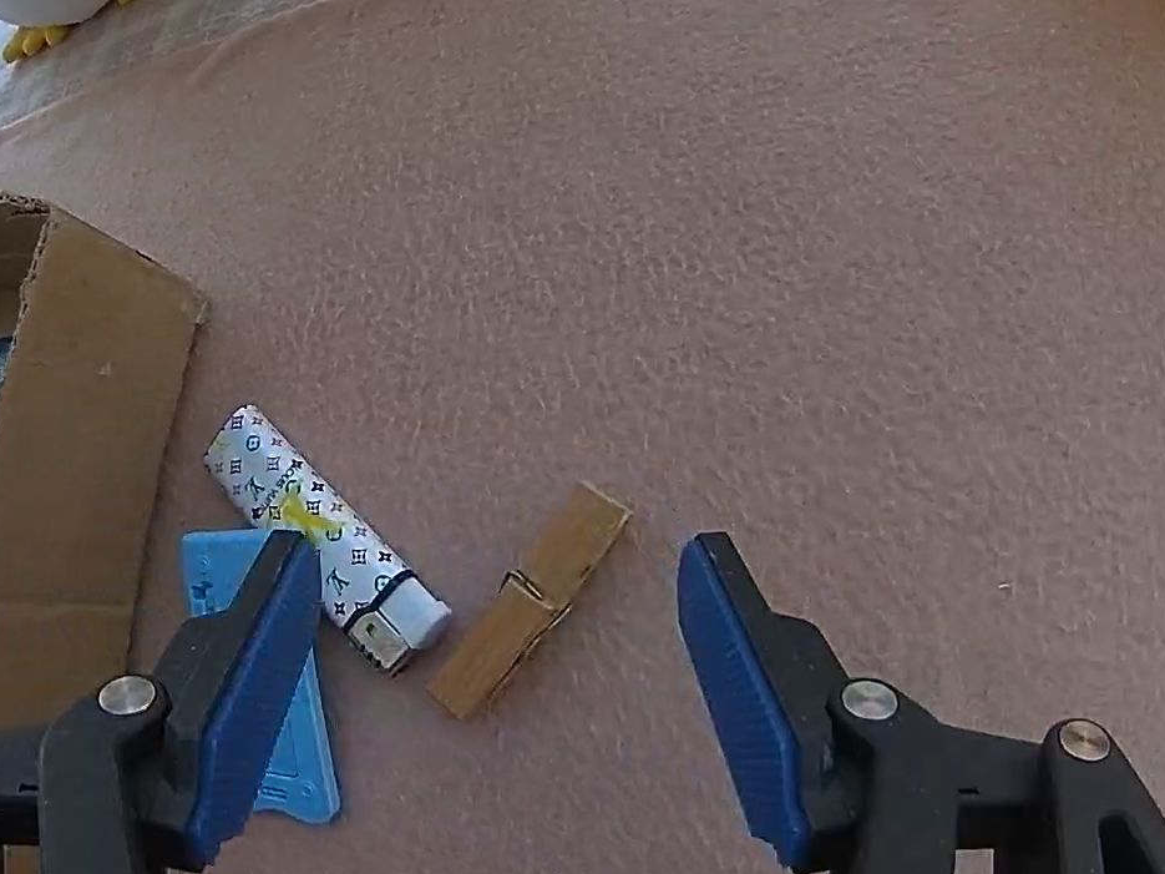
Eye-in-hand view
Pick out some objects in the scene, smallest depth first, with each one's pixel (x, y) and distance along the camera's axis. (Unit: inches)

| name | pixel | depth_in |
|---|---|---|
| wooden clothespin | [533, 597] | 6.2 |
| blue plastic case | [299, 782] | 6.5 |
| white patterned lighter | [369, 592] | 6.7 |

